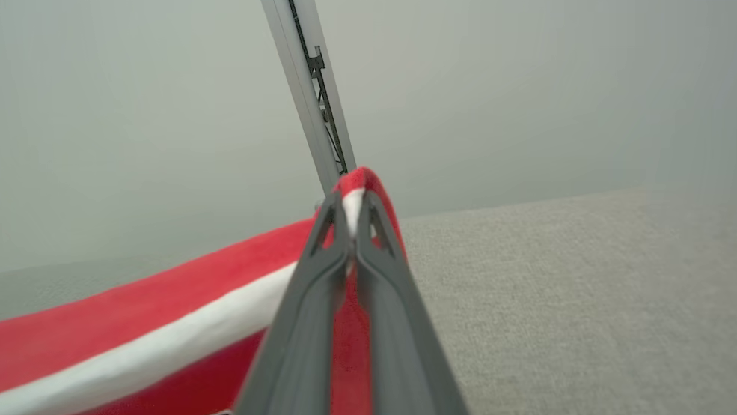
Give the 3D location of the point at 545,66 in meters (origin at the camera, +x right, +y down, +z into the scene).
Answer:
(0.259, -0.207, 0.528)

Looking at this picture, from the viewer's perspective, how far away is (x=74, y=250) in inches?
30.72

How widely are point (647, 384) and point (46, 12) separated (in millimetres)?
844

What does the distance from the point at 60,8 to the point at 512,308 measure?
755 millimetres

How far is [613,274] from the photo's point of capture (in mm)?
246

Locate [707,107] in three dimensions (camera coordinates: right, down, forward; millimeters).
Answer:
(503, -147, 530)

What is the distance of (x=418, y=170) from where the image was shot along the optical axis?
2.089 feet

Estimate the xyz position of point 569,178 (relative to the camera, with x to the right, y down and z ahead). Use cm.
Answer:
(33.4, -4.9, 61.6)

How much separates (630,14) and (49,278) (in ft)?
2.800

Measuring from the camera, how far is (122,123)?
62.2 cm

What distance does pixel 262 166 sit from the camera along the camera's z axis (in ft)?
2.121

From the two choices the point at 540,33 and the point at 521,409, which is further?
the point at 540,33

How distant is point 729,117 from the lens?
1.754ft

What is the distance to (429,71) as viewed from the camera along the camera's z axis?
1.803ft

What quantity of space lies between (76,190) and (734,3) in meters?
1.122

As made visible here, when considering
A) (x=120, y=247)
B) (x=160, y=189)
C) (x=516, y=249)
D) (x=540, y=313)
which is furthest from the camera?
(x=120, y=247)

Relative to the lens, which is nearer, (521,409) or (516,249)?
(521,409)

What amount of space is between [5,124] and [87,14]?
0.304m

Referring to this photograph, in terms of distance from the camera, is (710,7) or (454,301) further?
(710,7)

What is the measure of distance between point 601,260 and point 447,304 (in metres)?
0.113

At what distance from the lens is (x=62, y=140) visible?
25.50 inches

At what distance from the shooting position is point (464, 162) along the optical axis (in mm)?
620

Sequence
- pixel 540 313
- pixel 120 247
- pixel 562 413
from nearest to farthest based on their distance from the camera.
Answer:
pixel 562 413, pixel 540 313, pixel 120 247
